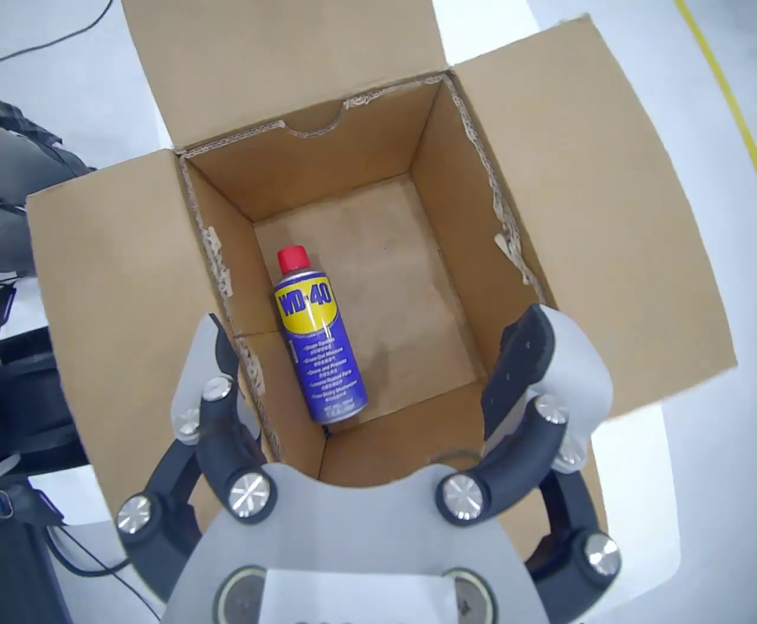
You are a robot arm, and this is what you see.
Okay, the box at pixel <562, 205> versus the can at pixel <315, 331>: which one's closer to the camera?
The box
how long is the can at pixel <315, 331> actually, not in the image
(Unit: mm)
Around 194 millimeters
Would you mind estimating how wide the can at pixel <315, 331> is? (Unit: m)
Around 0.061 meters
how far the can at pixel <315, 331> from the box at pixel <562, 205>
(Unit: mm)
Around 245 millimeters
